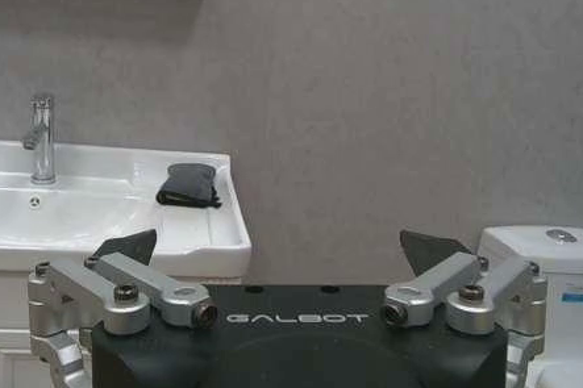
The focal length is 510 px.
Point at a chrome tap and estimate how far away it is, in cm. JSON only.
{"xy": [40, 141], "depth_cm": 103.6}
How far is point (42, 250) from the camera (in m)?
0.68
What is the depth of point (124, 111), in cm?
113.5
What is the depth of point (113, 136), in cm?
114.2
